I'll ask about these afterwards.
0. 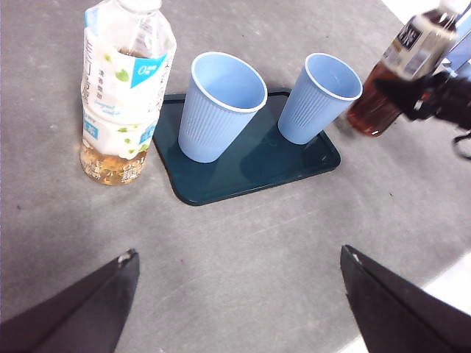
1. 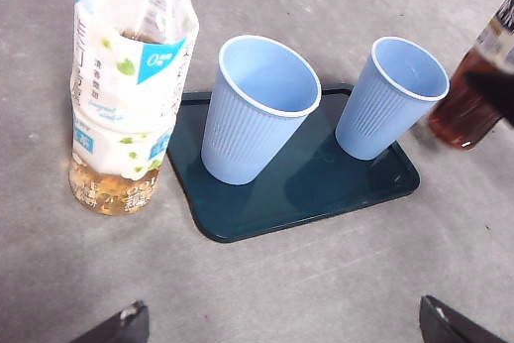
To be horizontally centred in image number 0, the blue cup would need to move left.
